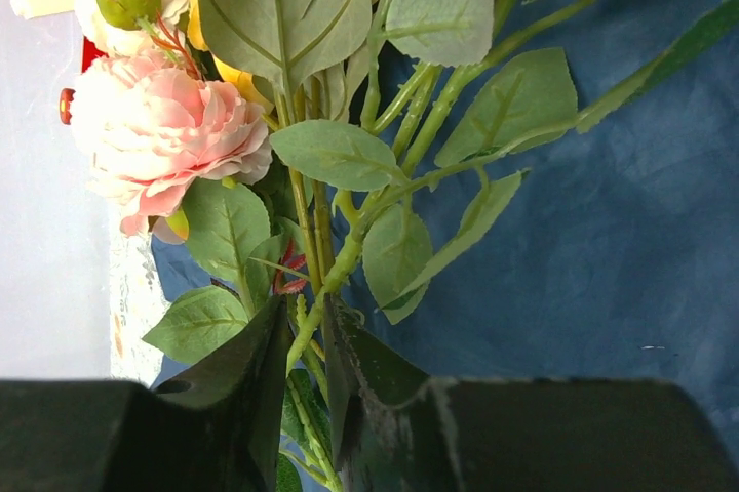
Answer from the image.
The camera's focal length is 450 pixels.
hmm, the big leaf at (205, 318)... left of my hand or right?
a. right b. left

b

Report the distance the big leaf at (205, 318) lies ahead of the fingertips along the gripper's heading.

0.7 cm.

